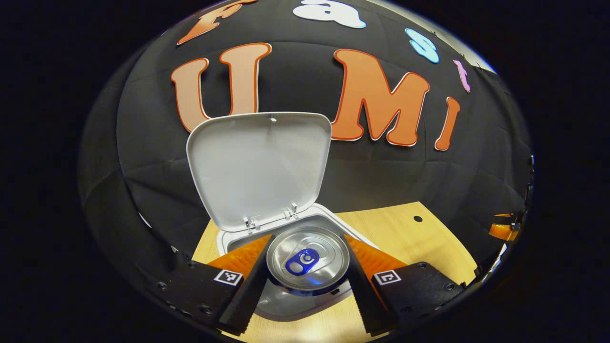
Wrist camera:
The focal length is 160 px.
Tell me which of the pop can near 307,259 and the spot at 212,126 is more distant from the lens. Tell me briefly.
That would be the spot at 212,126.
distance from camera to the spot at 358,69? Tell me briefly.
Looks like 29.9 centimeters.
Determine whether the spot at 364,222 is positioned farther from the camera than the spot at 318,273.
Yes
